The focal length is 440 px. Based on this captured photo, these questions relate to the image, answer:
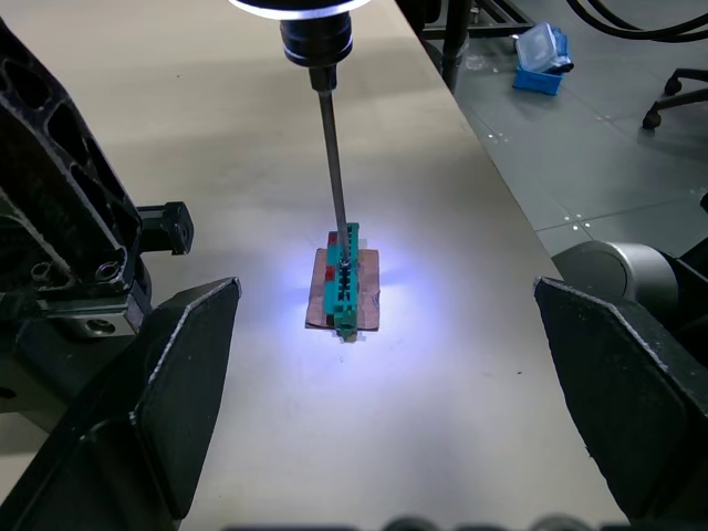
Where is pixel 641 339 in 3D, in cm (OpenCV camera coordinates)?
(4.5, 1.2, 6.7)

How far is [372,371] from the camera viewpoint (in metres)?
0.153

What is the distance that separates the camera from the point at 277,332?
0.544ft

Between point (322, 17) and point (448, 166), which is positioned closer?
point (322, 17)

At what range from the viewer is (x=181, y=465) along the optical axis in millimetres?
68

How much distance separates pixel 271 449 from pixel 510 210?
14.5 centimetres

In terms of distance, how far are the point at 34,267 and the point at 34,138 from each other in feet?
0.113

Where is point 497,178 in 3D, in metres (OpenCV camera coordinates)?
(0.072, -0.043, 0.220)

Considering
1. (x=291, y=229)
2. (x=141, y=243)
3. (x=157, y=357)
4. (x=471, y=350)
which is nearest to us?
(x=157, y=357)

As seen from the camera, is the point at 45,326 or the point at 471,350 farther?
the point at 471,350

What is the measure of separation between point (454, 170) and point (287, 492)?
0.168m

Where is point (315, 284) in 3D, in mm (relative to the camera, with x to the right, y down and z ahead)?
(-15, 9, 178)

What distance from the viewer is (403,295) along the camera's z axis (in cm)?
17.4

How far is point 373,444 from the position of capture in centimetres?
13.7

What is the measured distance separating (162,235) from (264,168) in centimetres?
13.0

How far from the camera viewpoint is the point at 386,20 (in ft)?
1.231

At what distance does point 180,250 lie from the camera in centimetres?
12.1

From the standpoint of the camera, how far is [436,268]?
182 mm

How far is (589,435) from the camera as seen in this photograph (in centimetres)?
8.1

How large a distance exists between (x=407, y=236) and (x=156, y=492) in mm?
148

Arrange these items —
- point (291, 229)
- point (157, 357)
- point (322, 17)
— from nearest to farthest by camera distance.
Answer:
1. point (157, 357)
2. point (322, 17)
3. point (291, 229)

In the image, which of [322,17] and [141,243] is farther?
[141,243]

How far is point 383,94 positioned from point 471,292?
0.560ft
